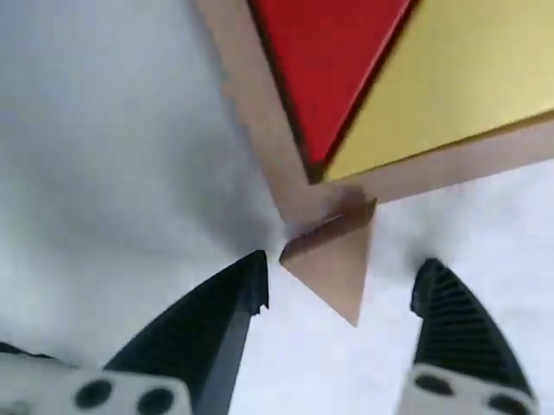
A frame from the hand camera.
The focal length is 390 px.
Q1. Which is nearest the camera out of the spot at pixel (268,251) and the spot at pixel (209,57)?
A1. the spot at pixel (209,57)

Q2. Does the spot at pixel (37,28) lie farther from the camera than the spot at pixel (23,382)?
A2. no

Q3. Measure the spot at pixel (450,120) to the spot at pixel (37,28), straight line. Round it. Say it as you would aloud.
A3. ten centimetres

Q4. Which is farther away in this picture, the spot at pixel (450,120) or the spot at pixel (236,226)?
A4. the spot at pixel (236,226)

Q5. Say how far the spot at pixel (209,57) is from the spot at pixel (268,251). Round it. Say it as you would aloud.
A5. six centimetres

Q6. From this vantage point, how far off is the spot at pixel (242,62)? Round it. Say it as you would aloud.
A6. nine centimetres

